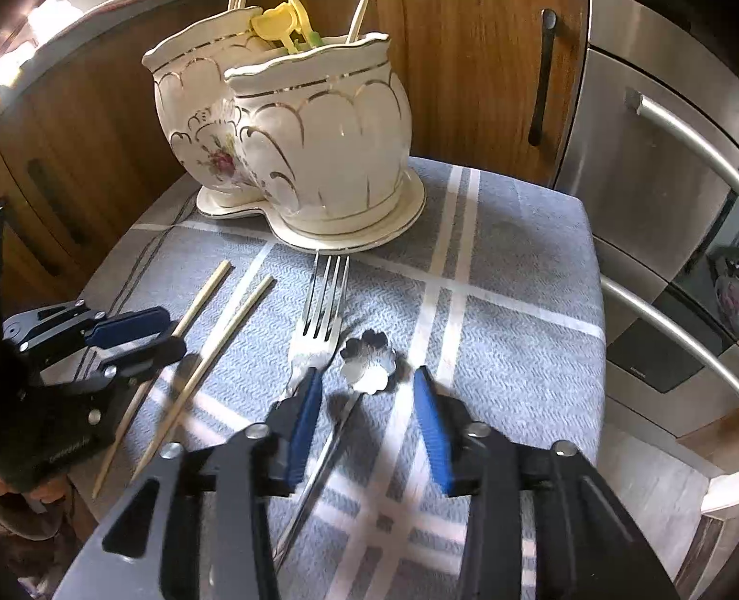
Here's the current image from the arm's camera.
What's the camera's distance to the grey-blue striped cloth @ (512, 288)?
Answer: Close to 15.2 centimetres.
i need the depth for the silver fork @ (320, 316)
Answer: Roughly 15.4 centimetres from the viewpoint.
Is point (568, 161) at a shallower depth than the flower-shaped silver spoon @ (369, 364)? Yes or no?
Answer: No
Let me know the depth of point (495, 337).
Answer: It's roughly 13.6 centimetres from the lens.
